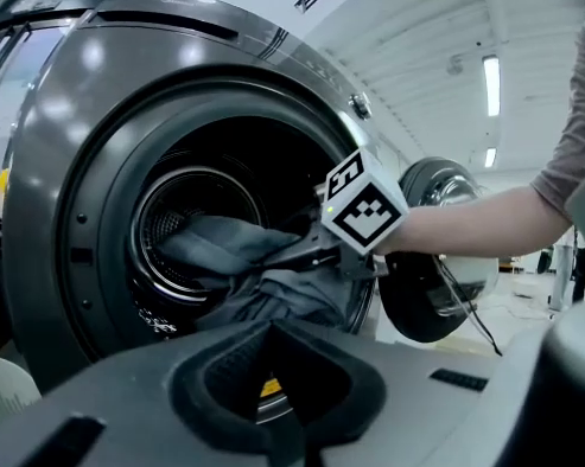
Q1. depth of the surface at column 122, row 238
A1. 10.8 centimeters from the camera.

Q2. What is the distance between the camera and the surface at column 122, row 273?
A2. Around 10.7 centimeters.

Q3. Tell me if the surface at column 428, row 186 is nearer to the camera than 60 centimeters. Yes or no?
A3. yes

